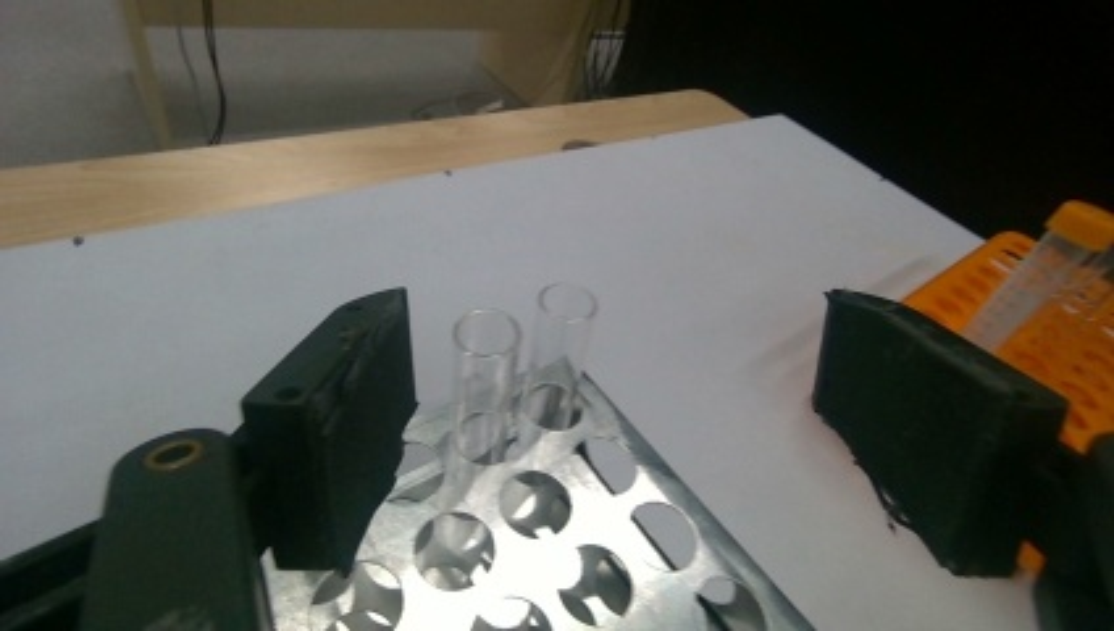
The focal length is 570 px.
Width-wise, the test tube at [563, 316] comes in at 14 mm.
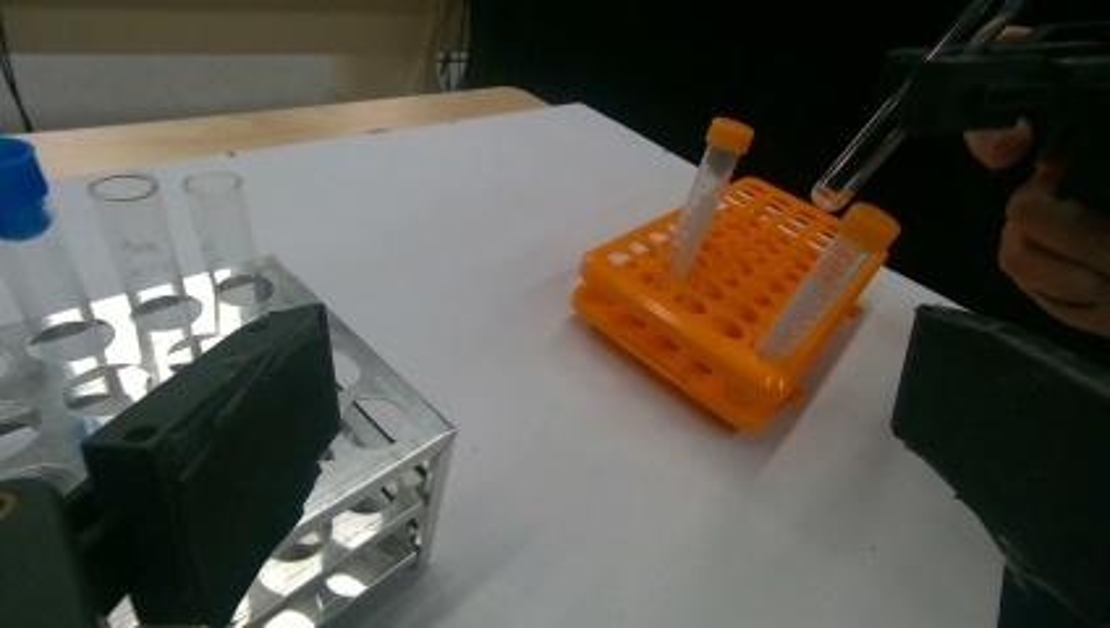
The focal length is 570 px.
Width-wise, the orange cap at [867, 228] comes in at 21 mm.
